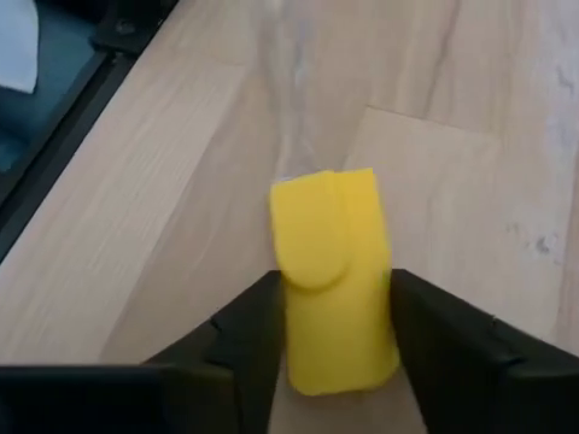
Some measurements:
### I'm checking: point (161, 339) further than 2 in from the camera? Answer yes or no.
Yes

### What's the straight distance from point (161, 339) over to point (419, 156)?
3.8 in

### Range to point (292, 276)?
4.0 in

### Say the depth of point (436, 247).
4.5 in

### Say the depth of point (419, 156).
4.9 in

### Could you work out the distance between point (436, 247) and point (485, 281)?
0.7 in

### Next, the distance between point (292, 276) and point (466, 371).
1.9 in

